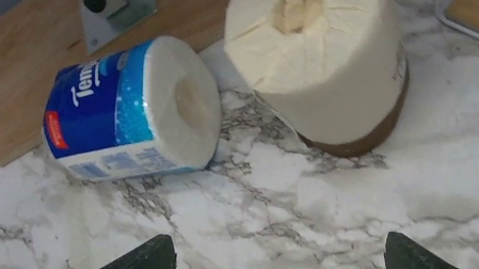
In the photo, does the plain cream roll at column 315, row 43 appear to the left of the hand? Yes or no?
No.
